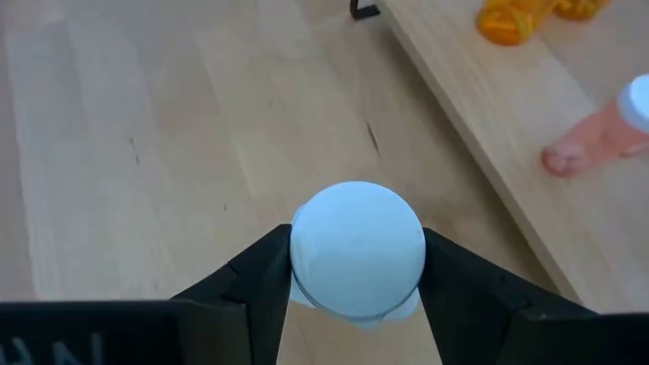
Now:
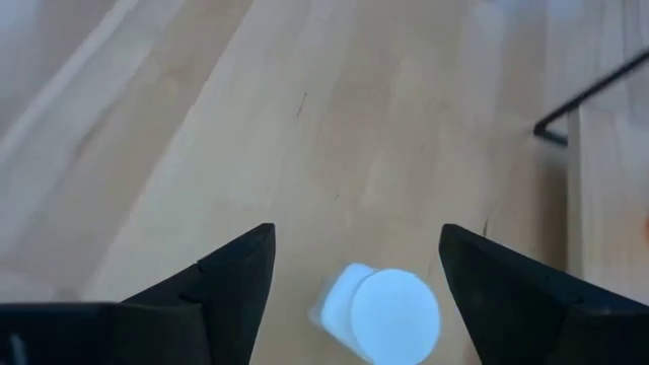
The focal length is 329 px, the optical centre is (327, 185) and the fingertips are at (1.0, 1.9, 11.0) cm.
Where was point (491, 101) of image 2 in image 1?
[299, 19]
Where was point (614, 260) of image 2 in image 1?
[470, 80]
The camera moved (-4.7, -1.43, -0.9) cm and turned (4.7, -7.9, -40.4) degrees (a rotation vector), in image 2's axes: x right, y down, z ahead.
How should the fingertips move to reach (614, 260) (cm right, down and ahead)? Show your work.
Match in image 1: (470, 80)
Lens distortion: small
Corrected for the turn = (470, 80) rotated by (-4.7, 7.9, 40.4) degrees = (551, 241)
Disparity in x = 551 - 614 = -63 px
Pixels from centre = 551 - 327 = 224 px
Depth = (focal length * move right - pixels from centre * move ahead) / disparity = (329 * (-4.7) - 224 * (-0.9)) / (-63) = (-1546.3 - (-201.6)) / (-63) = -1344.7 / (-63) = 21.3 cm
Right of the camera: about 18.8 cm
Down from the camera: about 4.9 cm
Offset = (right, down, depth) - fingertips = (18.8, 4.9, 21.3) - (1.0, 1.9, 11.0) = (17.8, 3.0, 10.3) cm
Between the fingers? no
